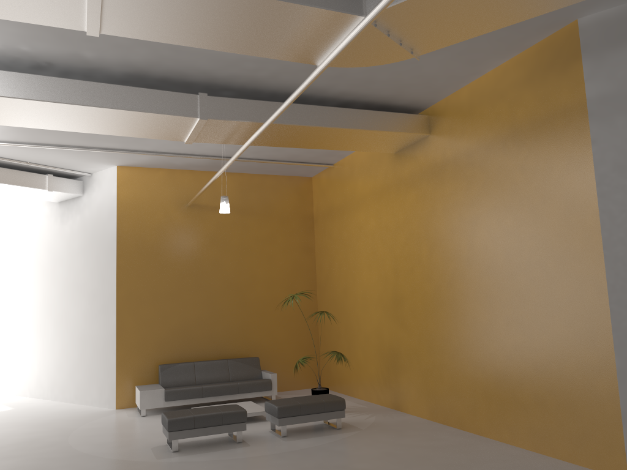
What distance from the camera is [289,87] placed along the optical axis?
6.97 metres

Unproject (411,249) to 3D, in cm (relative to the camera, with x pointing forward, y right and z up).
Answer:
(828, 150, -23)

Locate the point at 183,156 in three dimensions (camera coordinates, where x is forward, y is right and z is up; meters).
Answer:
(9.74, -2.32, 1.41)

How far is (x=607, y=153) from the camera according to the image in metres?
5.28

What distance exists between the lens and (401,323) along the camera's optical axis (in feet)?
28.0

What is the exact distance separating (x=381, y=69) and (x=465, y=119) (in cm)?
140

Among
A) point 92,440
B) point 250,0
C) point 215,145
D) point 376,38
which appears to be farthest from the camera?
point 215,145

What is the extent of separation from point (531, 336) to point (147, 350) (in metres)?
6.92

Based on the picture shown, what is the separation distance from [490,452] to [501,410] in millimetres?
603

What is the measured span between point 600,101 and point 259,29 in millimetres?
3397

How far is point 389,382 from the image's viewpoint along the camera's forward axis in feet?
29.0

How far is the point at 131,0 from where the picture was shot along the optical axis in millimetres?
4200

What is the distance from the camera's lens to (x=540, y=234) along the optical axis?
19.5ft

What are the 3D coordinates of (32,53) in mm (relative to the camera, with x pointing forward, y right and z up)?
(5792, -3001, 1937)

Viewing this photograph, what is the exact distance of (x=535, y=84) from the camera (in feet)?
19.9

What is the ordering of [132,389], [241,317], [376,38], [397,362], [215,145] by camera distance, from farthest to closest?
[241,317] > [132,389] > [215,145] > [397,362] > [376,38]

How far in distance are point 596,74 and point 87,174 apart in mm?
9074

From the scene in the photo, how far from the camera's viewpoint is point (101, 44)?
5.66 meters

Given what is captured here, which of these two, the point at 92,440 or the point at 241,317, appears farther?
the point at 241,317

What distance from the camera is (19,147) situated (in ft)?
29.4

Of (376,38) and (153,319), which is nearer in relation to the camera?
(376,38)

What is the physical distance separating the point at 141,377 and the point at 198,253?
2544mm

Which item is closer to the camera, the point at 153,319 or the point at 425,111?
the point at 425,111
